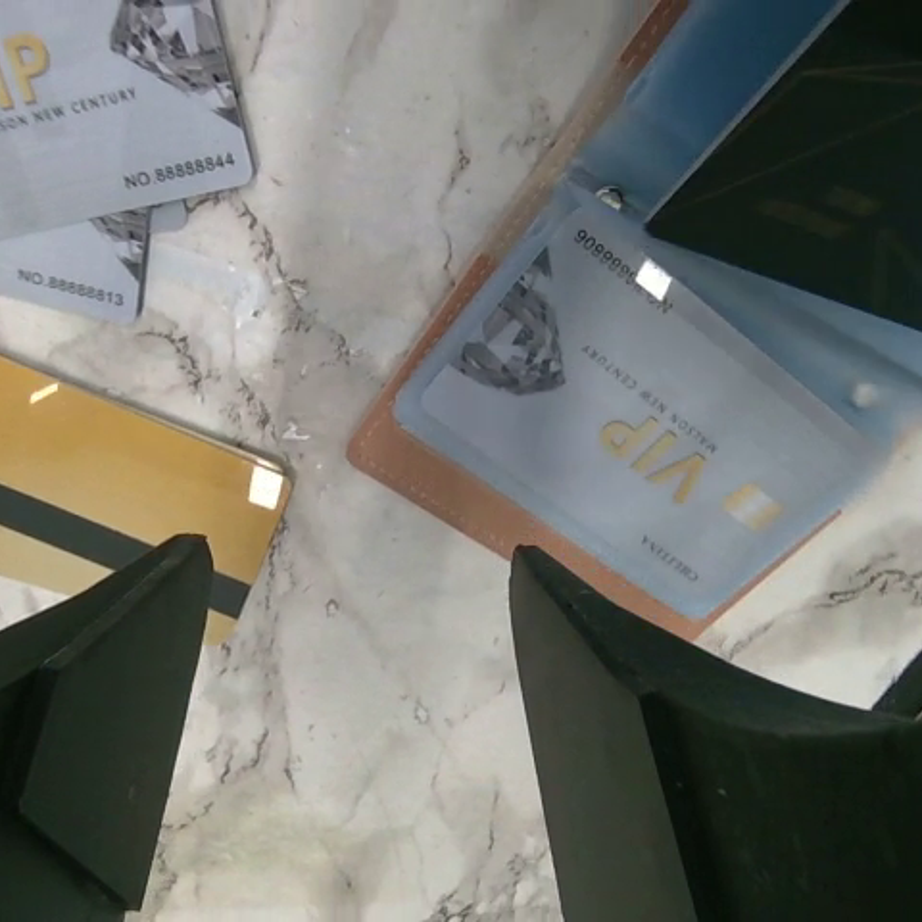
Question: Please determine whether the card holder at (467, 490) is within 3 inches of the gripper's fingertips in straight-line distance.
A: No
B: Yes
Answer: B

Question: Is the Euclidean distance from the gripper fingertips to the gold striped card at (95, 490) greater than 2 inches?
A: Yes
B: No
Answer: A

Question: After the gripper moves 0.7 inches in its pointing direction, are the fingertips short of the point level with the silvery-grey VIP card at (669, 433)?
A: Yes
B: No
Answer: A

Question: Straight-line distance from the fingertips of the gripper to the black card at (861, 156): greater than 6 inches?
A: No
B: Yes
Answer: A

